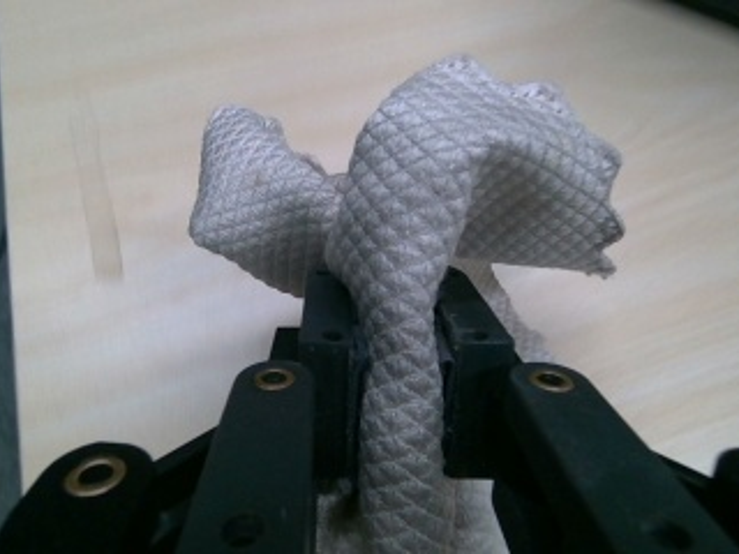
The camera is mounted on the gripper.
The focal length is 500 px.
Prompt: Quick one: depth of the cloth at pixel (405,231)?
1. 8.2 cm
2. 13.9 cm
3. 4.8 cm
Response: 1.

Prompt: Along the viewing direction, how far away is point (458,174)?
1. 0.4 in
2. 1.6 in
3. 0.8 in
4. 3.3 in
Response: 4.

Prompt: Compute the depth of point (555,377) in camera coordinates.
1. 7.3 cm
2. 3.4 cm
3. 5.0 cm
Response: 1.

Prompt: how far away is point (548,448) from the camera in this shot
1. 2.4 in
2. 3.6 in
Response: 1.

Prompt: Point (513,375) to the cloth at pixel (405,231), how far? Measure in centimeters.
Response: 2.8 cm

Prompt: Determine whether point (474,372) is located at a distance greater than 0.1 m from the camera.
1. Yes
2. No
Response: 2.

